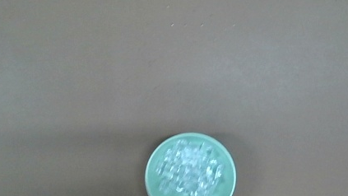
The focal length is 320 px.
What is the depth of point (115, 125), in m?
0.511
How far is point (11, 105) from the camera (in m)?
0.500
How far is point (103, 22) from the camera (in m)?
0.487
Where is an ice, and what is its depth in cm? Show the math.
Pixel: (189, 169)
Endpoints: (160, 162), (222, 176)
Span in the image = sqrt((222 - 160)**2 + (176 - 162)**2) = 64 px
True span ~ 9.9 cm
Depth = focal length * true span / span in the image = 320 * 9.9 / 64 = 49.5 cm
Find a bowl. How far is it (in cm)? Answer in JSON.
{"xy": [159, 194], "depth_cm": 49.3}
